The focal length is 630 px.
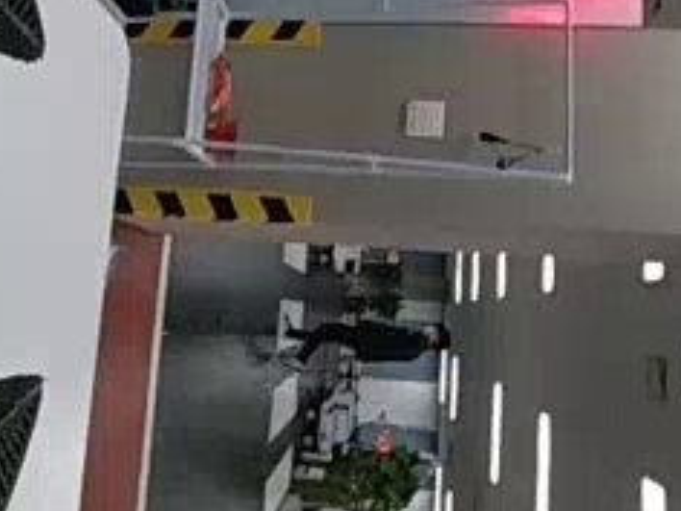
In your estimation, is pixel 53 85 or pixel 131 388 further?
pixel 131 388

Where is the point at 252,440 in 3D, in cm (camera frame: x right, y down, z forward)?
(-79.9, 164.8, 565.5)

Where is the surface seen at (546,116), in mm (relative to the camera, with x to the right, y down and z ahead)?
(665, -453, 2059)

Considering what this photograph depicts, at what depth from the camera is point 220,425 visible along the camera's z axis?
4.43 metres

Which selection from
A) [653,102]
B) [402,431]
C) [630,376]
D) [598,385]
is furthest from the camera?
[402,431]

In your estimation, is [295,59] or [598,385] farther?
[598,385]

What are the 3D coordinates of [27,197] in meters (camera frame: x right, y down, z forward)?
(-0.215, -0.039, 0.411)

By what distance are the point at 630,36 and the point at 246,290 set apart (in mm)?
3555

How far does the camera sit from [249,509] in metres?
5.64

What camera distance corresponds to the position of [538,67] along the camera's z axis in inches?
81.84

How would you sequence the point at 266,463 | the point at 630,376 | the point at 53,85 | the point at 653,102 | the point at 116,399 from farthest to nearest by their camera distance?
the point at 266,463 > the point at 630,376 > the point at 116,399 > the point at 653,102 > the point at 53,85

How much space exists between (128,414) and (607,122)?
219.6 centimetres

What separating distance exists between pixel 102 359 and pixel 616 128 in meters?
2.01

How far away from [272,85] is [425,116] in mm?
537

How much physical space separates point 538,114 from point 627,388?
2.93 metres

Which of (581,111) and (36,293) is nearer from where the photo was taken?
(36,293)

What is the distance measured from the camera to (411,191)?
206.5cm

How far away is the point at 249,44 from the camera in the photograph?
7.085 ft

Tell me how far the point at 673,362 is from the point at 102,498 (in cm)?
307.4

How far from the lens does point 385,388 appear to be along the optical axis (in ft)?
45.99

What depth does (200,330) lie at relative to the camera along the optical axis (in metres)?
3.80

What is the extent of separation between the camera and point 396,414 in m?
13.91

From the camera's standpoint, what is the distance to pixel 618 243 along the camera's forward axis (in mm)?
2272
